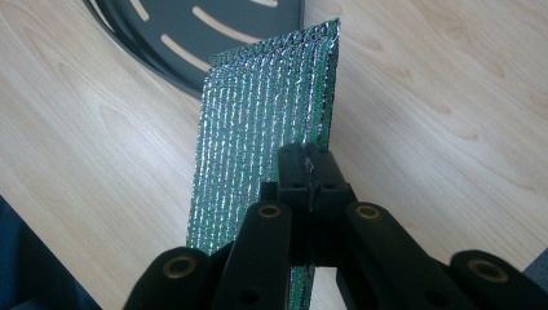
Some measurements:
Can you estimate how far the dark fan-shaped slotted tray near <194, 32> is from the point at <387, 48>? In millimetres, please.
180
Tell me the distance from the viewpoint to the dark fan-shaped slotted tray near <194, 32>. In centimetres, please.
26.4
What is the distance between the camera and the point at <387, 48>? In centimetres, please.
25.7
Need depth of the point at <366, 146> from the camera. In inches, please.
10.0
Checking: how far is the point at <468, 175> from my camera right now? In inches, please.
9.8
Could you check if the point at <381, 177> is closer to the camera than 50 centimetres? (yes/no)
yes
